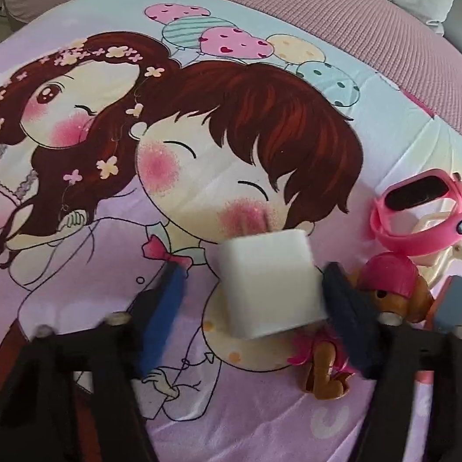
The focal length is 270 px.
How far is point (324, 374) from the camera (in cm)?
9.3
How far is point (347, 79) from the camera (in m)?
0.213
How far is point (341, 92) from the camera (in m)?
0.199
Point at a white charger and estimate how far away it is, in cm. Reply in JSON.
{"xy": [270, 275], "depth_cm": 10.4}
